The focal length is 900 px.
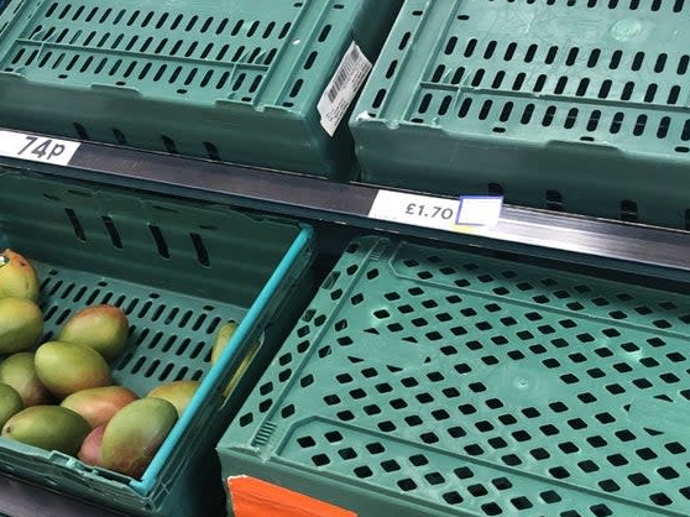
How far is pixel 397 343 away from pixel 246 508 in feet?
0.99

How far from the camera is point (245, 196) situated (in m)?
1.41

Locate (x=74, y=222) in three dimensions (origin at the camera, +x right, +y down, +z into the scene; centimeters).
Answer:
(-54, -7, 181)

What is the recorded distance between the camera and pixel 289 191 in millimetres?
1394

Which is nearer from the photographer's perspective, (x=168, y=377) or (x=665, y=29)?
(x=665, y=29)

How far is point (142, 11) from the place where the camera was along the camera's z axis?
5.13 ft

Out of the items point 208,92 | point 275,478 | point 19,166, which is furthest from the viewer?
point 19,166

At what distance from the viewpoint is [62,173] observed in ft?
5.24

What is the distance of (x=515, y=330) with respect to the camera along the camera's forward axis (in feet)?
4.08

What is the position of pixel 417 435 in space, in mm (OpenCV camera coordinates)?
(90, 222, 1119)

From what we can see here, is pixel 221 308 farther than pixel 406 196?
Yes

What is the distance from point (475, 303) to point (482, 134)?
0.84 ft

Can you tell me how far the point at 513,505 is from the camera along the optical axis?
3.37 feet

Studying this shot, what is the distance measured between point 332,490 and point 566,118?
0.57m

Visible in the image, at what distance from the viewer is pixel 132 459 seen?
1.28 m

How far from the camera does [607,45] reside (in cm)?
122

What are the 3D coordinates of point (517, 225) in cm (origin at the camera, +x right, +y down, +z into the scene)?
(24, -4, 122)

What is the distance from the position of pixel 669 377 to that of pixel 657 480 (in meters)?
0.17

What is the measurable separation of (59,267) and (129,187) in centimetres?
42

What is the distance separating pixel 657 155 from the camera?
3.57ft

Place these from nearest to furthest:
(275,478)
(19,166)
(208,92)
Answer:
1. (275,478)
2. (208,92)
3. (19,166)

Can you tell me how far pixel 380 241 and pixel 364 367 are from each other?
27 centimetres

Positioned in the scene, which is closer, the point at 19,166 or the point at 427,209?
the point at 427,209
